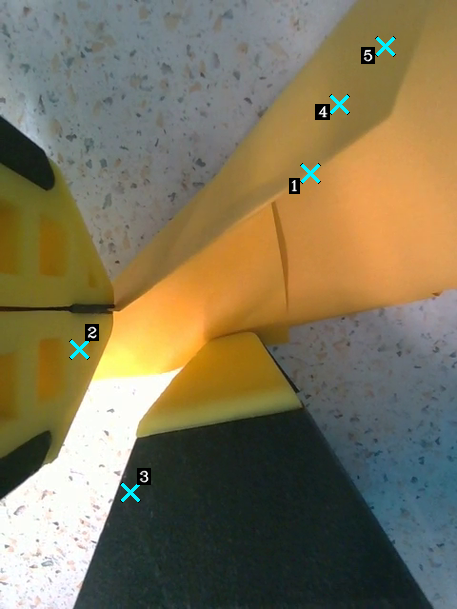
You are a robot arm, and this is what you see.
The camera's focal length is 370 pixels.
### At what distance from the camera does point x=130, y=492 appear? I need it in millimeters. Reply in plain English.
It's roughly 70mm from the lens.

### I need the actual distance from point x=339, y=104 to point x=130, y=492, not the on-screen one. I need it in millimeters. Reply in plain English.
Estimated: 97mm.

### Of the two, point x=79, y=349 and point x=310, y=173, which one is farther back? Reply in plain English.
It's point x=310, y=173.

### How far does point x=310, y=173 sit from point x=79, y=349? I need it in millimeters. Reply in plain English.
The distance is about 69mm.

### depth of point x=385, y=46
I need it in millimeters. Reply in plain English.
About 85mm.

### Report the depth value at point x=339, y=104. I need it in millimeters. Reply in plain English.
Its depth is about 89mm.

